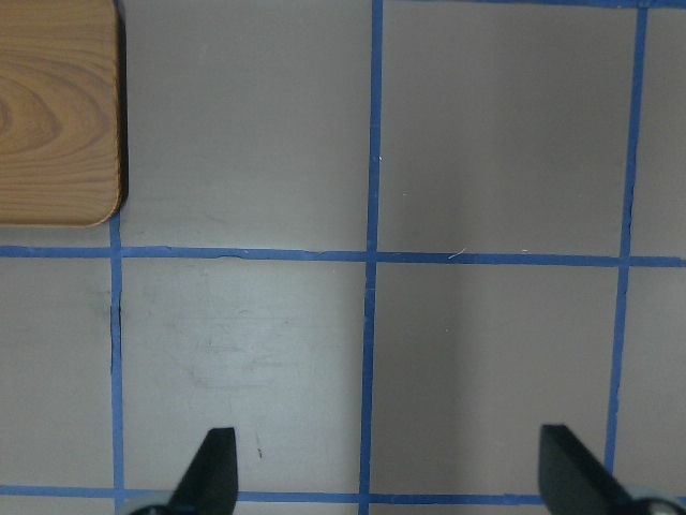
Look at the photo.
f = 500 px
Q: Find the real distance, not the image one, between the spot at (214, 106) and the spot at (423, 24).
A: 20.6 centimeters
Q: What's the camera's distance to the spot at (214, 106)?
A: 45.7 centimeters
Q: What's the distance between the spot at (338, 260) and the spot at (453, 58)?
A: 21.4 centimeters
Q: camera to the spot at (423, 24) distance pls
A: 45.2 centimeters
